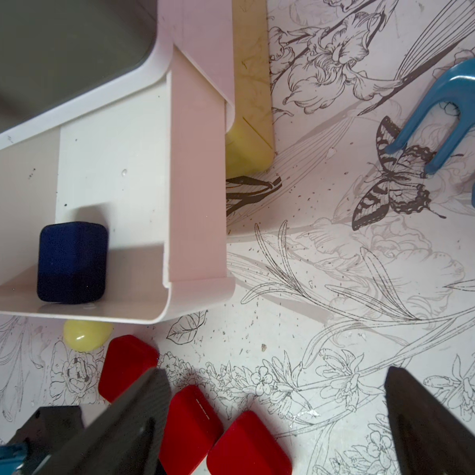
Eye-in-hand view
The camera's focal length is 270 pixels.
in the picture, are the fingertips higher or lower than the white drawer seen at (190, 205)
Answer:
lower
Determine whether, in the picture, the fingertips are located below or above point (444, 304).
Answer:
below
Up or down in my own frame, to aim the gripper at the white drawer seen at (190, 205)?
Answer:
up
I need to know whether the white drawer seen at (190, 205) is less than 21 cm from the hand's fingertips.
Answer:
yes
